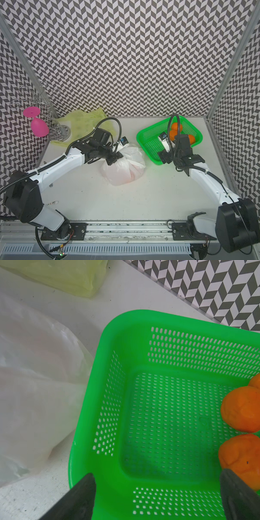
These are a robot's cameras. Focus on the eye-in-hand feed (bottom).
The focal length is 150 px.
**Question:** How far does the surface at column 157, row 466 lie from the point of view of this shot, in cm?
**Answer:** 22.4 centimeters.

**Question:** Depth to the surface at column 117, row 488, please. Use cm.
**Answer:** 18.4 centimeters.

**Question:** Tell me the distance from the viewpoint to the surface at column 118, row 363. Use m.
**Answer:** 0.237 meters.

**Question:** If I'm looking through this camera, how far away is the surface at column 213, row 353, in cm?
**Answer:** 24.3 centimeters.

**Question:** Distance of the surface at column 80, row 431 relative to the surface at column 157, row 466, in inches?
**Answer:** 5.5 inches.

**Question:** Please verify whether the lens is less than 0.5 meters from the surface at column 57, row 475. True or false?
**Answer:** True.

